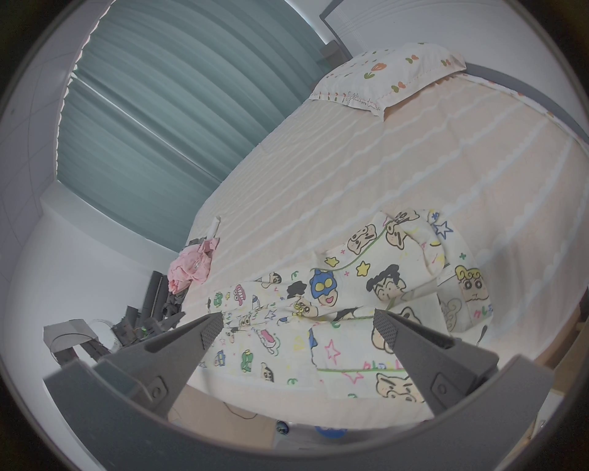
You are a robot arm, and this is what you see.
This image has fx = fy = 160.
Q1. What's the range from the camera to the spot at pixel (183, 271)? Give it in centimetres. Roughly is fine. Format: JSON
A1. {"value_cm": 59}

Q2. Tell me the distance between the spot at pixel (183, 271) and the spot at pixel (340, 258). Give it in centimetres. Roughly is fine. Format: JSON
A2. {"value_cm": 66}

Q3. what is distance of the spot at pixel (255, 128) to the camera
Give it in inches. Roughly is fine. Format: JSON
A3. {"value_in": 50}

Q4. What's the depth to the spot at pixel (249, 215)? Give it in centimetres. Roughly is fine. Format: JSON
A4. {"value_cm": 55}

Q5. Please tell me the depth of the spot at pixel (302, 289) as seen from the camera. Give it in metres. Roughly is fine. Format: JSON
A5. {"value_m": 0.25}

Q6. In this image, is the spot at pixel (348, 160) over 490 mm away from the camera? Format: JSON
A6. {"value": false}

